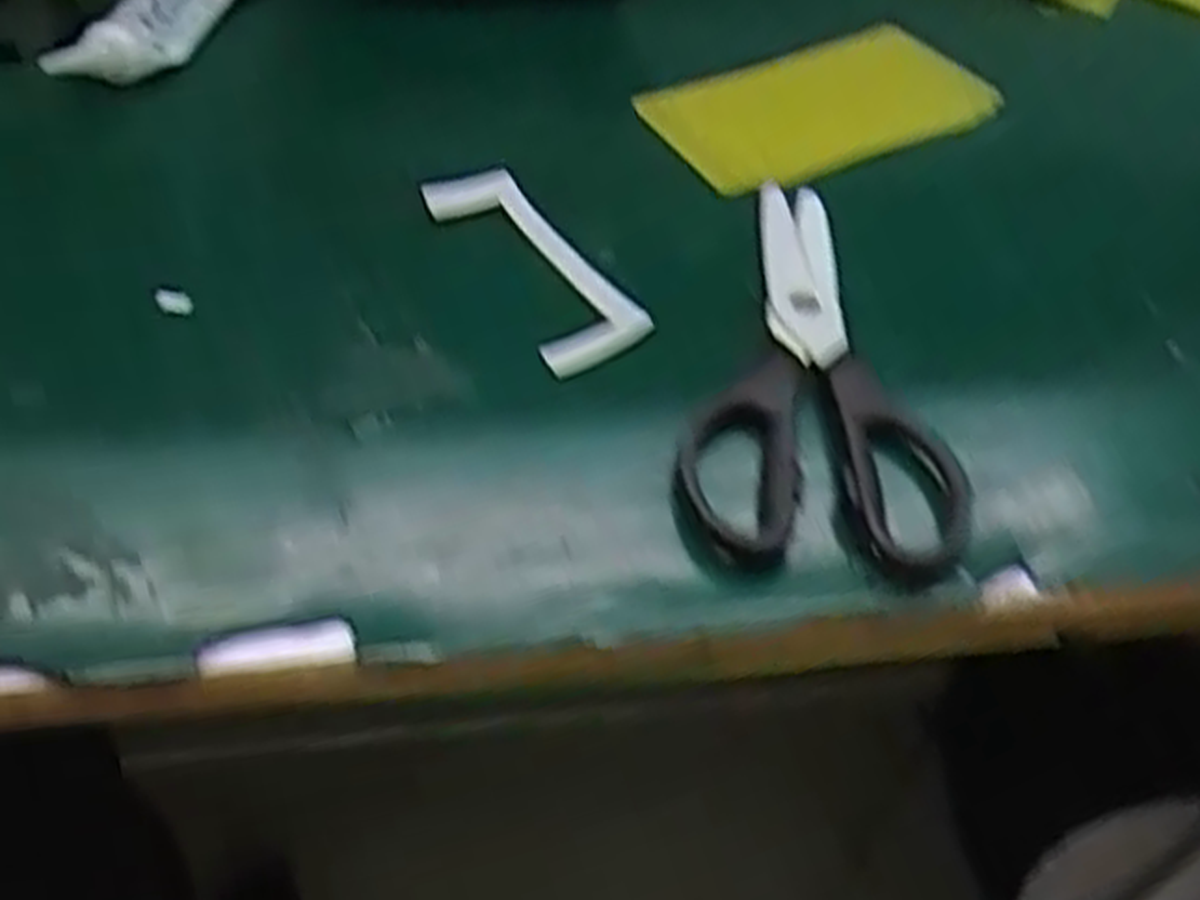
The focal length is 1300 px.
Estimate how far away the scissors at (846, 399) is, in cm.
44.6
